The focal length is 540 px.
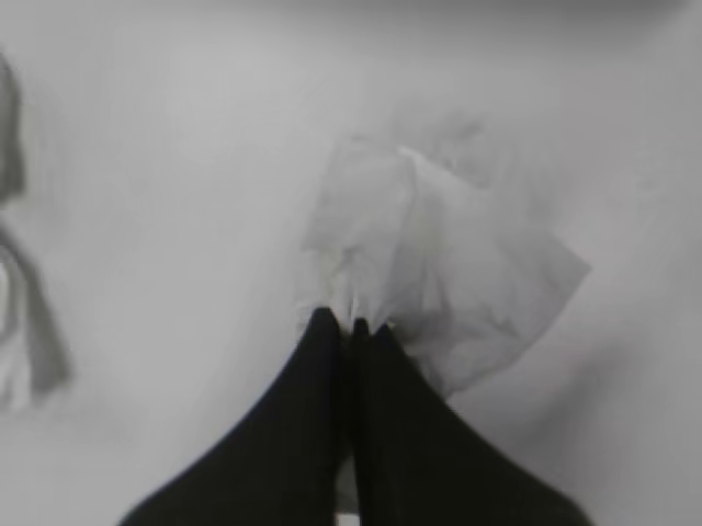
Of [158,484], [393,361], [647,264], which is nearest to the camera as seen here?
[393,361]

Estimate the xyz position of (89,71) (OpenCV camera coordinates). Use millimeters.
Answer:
(-84, -55, 173)

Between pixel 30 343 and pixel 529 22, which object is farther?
pixel 30 343

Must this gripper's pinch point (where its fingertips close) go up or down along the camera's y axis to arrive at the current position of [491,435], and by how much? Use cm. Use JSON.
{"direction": "down", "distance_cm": 4.9}

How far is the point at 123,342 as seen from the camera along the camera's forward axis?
199 mm

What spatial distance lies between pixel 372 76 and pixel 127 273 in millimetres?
109

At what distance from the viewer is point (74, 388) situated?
204 mm

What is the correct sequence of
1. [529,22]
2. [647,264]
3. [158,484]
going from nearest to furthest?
[529,22] < [647,264] < [158,484]

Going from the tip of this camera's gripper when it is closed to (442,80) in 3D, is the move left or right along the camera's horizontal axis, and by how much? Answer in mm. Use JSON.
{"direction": "right", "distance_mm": 30}

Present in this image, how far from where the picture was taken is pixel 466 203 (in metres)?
0.183

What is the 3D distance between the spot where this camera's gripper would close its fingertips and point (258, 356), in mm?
88

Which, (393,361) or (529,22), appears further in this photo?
(529,22)

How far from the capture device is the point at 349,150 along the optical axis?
0.180 metres

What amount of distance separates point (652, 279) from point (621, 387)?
0.043 metres

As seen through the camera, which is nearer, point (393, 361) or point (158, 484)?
point (393, 361)

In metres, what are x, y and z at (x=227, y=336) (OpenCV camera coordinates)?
(-0.046, 0.035, 0.199)

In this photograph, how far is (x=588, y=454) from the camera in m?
0.210

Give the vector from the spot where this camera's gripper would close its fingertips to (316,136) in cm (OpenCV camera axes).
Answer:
(-1.1, -6.1, 5.8)

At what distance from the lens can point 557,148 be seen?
0.179m

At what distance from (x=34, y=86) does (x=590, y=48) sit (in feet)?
0.581

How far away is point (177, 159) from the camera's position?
7.13 inches

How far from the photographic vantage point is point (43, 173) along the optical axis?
183mm

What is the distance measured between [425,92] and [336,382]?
0.110 meters

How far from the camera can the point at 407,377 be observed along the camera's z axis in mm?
89

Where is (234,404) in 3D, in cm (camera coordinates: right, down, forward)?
(-4.5, 6.2, 20.6)

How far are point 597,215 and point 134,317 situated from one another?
6.60 inches
